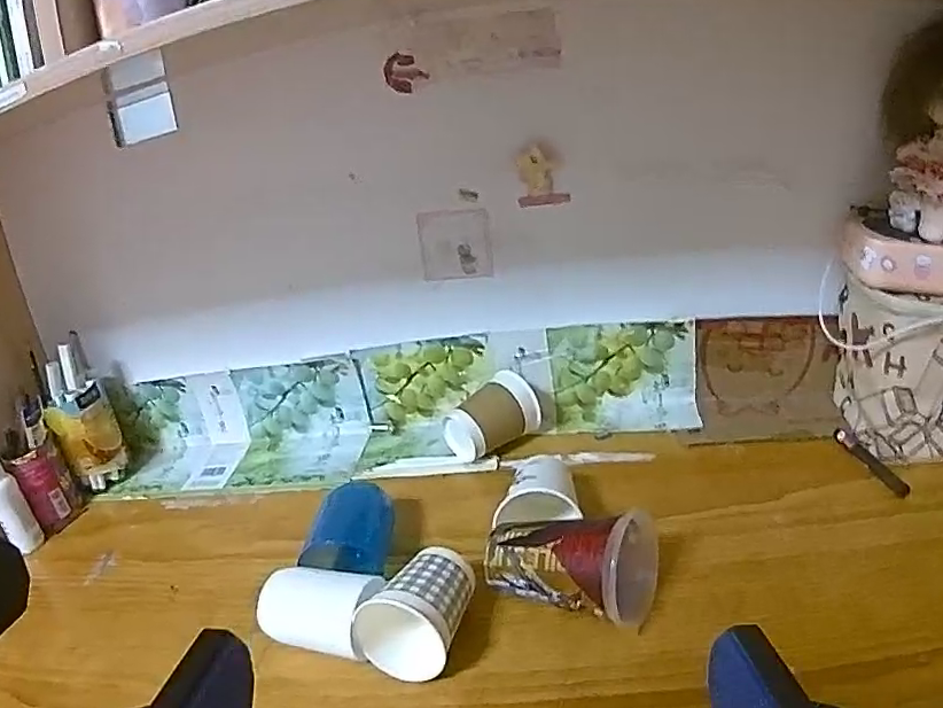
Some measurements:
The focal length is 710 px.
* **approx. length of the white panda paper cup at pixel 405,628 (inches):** 4
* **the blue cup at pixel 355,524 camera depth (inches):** 23
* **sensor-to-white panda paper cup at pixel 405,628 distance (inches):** 18
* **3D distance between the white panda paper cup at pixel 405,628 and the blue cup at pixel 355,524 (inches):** 5
